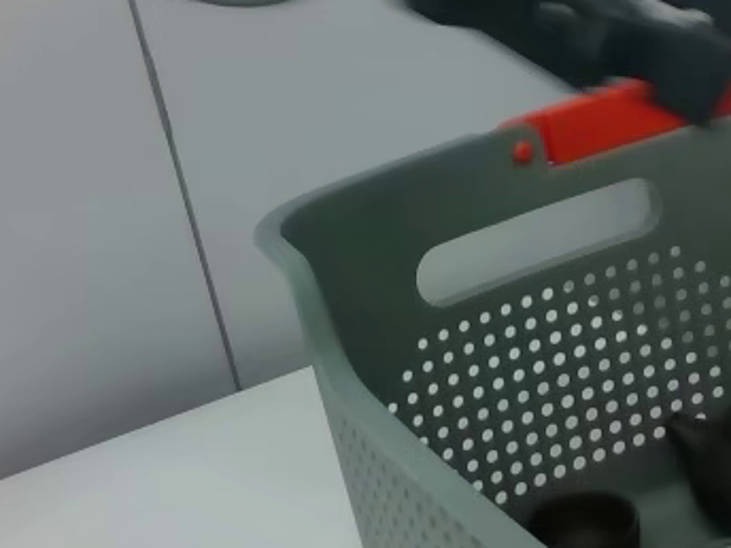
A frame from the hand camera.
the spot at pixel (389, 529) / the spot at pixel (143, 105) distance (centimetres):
40.0
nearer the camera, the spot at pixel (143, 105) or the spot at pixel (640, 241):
spot at pixel (640, 241)
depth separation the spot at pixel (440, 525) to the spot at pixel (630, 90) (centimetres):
16.2
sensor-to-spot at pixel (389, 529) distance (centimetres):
42.6
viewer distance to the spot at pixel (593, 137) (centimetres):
52.9
